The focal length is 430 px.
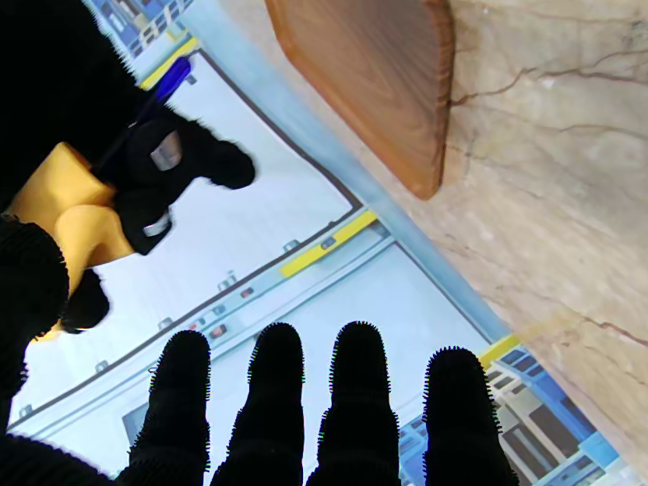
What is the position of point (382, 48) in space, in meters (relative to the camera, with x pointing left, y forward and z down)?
(-0.042, 0.341, -0.147)

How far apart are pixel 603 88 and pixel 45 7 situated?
0.229 meters

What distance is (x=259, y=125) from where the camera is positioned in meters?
0.688

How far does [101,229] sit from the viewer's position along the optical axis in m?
0.129

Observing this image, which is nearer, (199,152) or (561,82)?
(199,152)

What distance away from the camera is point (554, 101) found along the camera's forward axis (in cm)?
23.8

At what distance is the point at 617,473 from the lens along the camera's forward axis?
0.405 m

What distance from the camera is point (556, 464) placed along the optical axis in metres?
0.411

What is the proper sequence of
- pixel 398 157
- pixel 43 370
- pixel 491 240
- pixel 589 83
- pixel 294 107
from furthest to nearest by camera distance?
pixel 294 107, pixel 43 370, pixel 398 157, pixel 491 240, pixel 589 83

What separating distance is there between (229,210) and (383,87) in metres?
0.300

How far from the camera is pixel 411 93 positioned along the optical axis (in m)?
0.341

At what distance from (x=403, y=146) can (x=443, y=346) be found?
215 millimetres

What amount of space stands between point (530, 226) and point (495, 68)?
0.118 m

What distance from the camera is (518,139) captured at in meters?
0.279

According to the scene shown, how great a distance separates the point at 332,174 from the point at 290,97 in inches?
7.28

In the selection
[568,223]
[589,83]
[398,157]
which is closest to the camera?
[589,83]

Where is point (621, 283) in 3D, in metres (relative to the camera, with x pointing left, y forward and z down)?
(-0.169, 0.275, 0.024)

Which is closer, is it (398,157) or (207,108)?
(398,157)

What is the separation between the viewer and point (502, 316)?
1.523 ft

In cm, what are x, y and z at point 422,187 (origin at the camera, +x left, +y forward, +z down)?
(-8.9, 42.0, -5.1)

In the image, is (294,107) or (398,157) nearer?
(398,157)

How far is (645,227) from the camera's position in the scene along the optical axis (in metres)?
0.234

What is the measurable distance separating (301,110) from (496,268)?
40.2 cm
